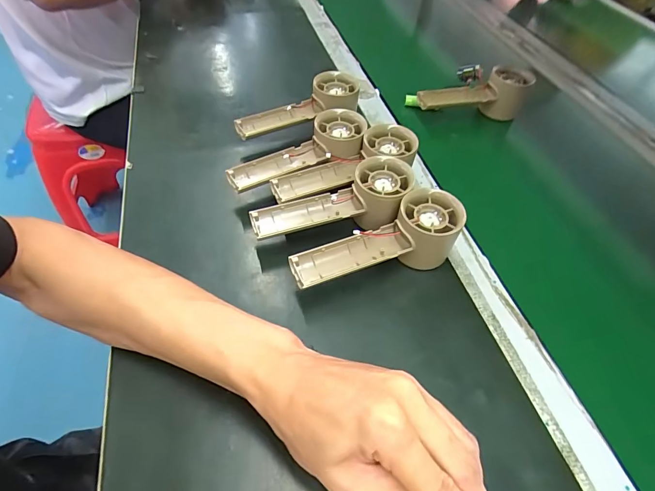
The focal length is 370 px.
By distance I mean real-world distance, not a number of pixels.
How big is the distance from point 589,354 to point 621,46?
1036 mm

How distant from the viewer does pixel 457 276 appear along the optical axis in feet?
1.147

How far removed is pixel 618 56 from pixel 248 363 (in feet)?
5.054

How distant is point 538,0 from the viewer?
92.1 centimetres

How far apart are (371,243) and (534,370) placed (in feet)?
0.549

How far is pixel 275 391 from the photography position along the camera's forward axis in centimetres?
20.5

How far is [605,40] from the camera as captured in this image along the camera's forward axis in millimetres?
1098

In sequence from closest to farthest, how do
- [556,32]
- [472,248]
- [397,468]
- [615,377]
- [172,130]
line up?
1. [397,468]
2. [472,248]
3. [172,130]
4. [615,377]
5. [556,32]

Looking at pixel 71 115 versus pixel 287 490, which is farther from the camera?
pixel 71 115

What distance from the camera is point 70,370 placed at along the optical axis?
23.23 inches

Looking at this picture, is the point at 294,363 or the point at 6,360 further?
the point at 6,360

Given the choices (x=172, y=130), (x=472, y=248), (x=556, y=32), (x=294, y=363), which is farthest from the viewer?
(x=556, y=32)

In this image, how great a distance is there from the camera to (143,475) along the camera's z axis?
0.232 metres

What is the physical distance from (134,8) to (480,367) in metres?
0.881

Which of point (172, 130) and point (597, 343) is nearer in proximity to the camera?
point (172, 130)

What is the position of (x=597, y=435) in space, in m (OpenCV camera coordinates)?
(0.197, 0.139, 0.268)

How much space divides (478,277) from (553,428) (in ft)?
0.436

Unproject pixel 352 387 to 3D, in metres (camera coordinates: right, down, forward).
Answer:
(0.013, 0.072, 0.188)

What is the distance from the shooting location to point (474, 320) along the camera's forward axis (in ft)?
1.046

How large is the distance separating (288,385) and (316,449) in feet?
0.116

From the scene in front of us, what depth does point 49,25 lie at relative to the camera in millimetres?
692

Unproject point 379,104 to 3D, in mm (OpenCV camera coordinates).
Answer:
(75, -202, 528)

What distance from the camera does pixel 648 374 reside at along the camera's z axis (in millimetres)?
643
